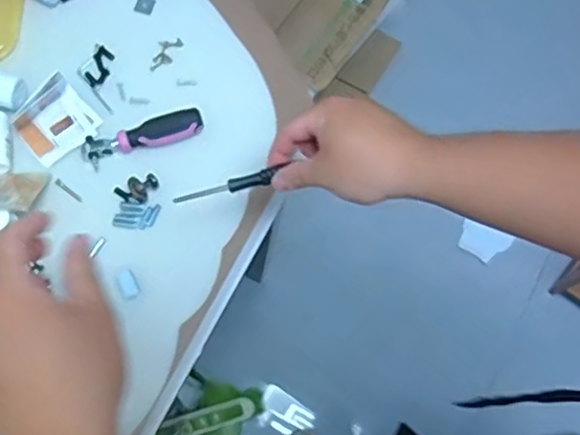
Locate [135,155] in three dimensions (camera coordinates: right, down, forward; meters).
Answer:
(-0.155, -0.062, 0.654)

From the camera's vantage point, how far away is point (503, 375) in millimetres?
1417

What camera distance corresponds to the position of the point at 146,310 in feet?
2.01

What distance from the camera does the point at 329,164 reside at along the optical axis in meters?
0.47

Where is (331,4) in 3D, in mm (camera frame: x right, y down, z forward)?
(77, -411, 1323)

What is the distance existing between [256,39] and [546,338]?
0.94 meters

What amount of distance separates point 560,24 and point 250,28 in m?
1.18

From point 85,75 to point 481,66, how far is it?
1.22m

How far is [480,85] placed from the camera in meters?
1.68

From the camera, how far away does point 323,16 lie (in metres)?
1.32

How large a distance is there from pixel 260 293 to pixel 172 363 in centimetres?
76.9

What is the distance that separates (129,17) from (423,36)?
112.0 cm

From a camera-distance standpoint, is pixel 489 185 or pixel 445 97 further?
pixel 445 97

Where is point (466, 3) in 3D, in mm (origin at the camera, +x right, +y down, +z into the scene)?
(420, -515, 1692)

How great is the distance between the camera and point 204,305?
0.64m

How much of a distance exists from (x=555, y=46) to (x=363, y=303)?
0.77 metres

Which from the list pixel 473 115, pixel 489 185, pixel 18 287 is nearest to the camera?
pixel 18 287

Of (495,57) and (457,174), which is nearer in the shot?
(457,174)

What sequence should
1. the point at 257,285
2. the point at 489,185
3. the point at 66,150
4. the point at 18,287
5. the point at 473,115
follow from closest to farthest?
the point at 18,287, the point at 489,185, the point at 66,150, the point at 257,285, the point at 473,115

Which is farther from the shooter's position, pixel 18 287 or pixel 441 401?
pixel 441 401

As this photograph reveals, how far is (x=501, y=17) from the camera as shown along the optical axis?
169.0 centimetres

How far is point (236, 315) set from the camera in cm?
139.1

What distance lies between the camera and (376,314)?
142.4cm
